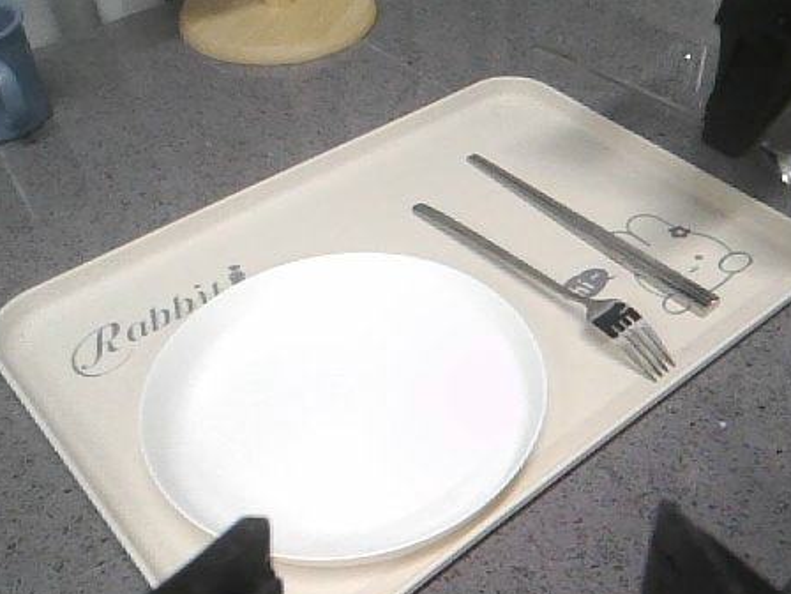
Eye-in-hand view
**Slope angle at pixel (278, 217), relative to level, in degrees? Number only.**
1

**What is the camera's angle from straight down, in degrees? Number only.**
48

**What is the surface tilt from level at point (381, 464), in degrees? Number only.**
1

